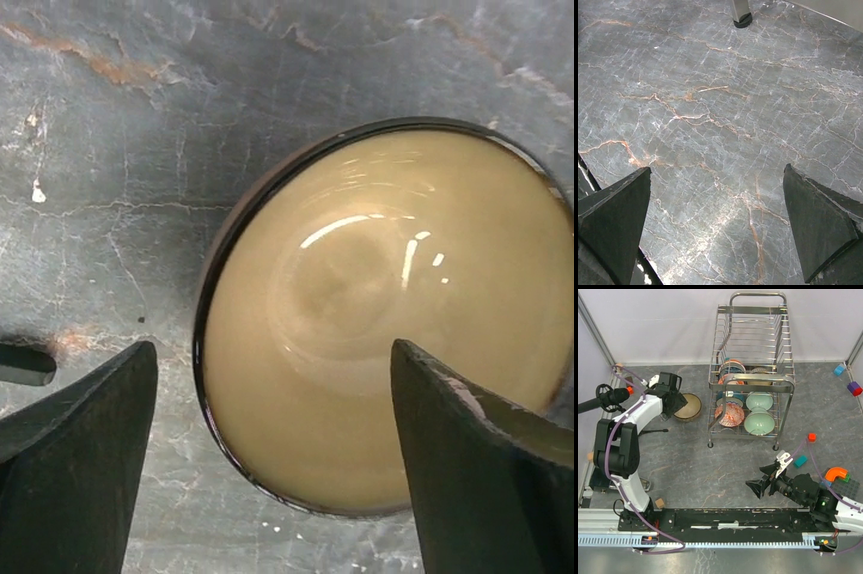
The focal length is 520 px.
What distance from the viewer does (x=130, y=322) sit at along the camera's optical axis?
0.20 metres

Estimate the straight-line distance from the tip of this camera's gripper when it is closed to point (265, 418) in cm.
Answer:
3.2

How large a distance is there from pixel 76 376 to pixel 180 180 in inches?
3.37

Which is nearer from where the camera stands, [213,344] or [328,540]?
[213,344]

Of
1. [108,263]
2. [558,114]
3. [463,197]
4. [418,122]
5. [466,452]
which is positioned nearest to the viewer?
[466,452]

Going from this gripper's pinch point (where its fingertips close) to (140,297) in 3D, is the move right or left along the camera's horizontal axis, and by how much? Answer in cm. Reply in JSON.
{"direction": "left", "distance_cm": 5.1}

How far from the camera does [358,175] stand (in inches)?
6.12

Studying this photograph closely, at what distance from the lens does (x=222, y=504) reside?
0.24m

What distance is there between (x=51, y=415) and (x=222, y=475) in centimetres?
15.4

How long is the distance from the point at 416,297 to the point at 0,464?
0.17 meters

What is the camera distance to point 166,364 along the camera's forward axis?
0.681 ft

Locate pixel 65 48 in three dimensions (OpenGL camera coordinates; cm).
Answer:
(-7.2, 7.7, -16.5)

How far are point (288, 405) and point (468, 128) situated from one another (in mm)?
108

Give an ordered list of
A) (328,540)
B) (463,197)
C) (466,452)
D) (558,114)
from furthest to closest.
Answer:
1. (328,540)
2. (558,114)
3. (463,197)
4. (466,452)

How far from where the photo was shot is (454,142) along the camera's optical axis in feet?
0.47

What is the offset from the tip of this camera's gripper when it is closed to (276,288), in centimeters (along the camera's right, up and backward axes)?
(0.1, 1.8, -4.9)

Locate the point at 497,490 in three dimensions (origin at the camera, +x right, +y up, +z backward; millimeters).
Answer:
(31, -30, -77)

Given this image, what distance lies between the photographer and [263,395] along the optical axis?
6.96 inches

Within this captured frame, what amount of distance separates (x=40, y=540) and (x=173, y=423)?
0.14 meters

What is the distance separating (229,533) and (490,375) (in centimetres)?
14.1

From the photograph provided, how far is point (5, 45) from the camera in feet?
0.53

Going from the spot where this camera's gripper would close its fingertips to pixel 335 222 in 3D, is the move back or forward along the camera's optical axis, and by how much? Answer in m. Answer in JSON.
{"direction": "forward", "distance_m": 0.040}

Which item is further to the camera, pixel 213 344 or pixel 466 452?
pixel 213 344

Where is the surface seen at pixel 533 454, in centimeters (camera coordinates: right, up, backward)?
(3.4, -2.3, -7.1)

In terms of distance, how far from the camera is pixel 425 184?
0.16 metres

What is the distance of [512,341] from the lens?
0.607 feet

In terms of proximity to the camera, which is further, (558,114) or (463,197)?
(558,114)
